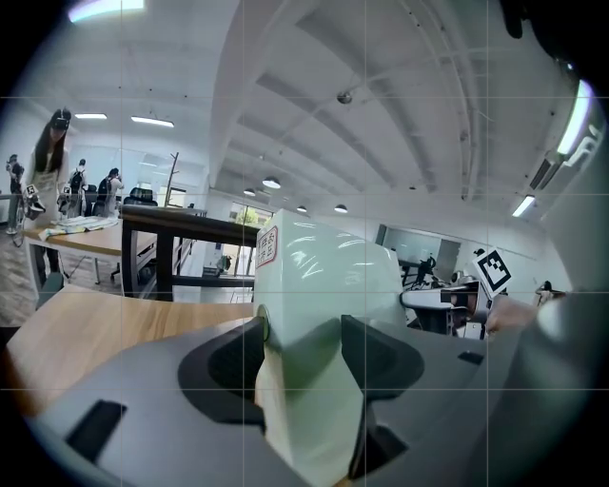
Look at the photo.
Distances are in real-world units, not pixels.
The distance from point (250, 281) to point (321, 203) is 8.13 meters.
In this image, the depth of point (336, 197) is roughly 7.48 meters.
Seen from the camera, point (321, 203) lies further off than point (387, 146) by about 5.13 meters.
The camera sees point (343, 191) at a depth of 7.02 meters.
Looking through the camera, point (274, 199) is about 7.56 meters away.
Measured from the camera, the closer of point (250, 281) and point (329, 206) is point (250, 281).
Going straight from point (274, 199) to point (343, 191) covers 3.70 meters.
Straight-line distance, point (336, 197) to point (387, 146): 4.42 meters.
